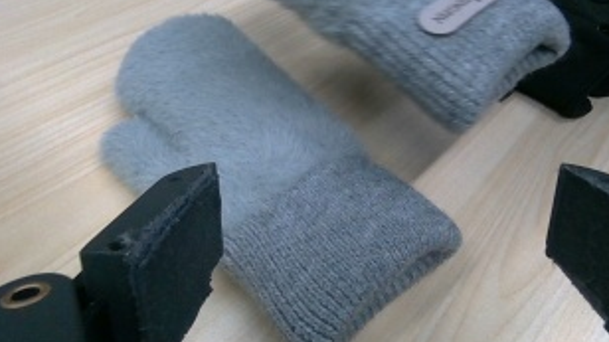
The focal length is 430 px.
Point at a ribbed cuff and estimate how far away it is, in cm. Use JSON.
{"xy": [348, 236], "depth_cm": 16.1}
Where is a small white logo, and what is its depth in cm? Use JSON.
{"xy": [441, 16], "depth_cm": 18.8}
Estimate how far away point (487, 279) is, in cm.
18.6
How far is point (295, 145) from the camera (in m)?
0.198
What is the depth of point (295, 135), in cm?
20.2
